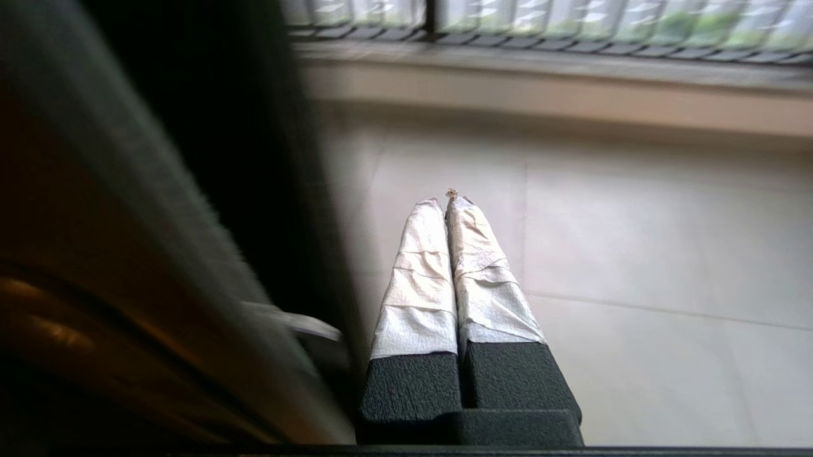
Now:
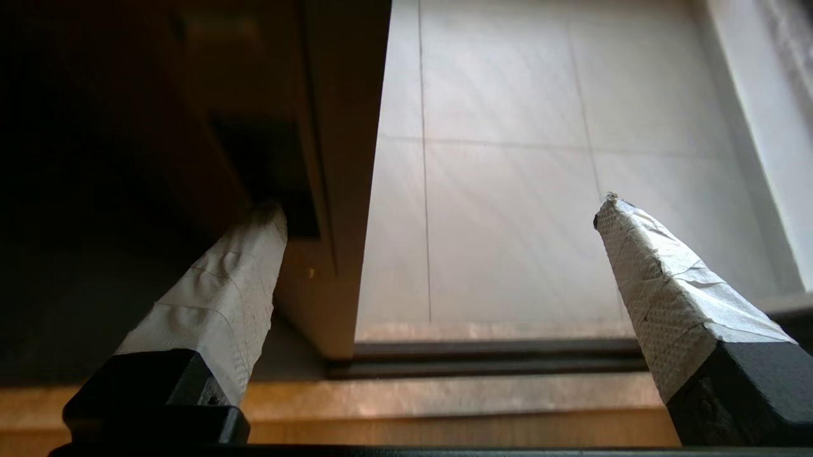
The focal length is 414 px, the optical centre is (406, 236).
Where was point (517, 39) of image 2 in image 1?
[624, 197]
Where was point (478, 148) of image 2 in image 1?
[578, 304]
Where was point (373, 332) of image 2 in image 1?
out of view
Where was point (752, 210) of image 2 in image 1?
out of view
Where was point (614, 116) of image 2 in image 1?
[744, 282]
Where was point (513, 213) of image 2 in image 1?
[617, 382]
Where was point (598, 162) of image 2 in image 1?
[726, 334]
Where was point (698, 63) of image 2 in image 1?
out of view
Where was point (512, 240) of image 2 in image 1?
[615, 415]
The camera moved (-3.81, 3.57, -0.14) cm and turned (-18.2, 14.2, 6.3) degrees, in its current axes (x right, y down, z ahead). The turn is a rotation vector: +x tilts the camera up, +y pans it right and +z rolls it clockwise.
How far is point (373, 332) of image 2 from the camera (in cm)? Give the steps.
Same point in image 1: out of view, so can't triangulate
Depth ≈ 114.9 cm
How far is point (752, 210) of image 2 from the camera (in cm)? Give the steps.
Same point in image 1: out of view, so can't triangulate
Depth ≈ 143.0 cm
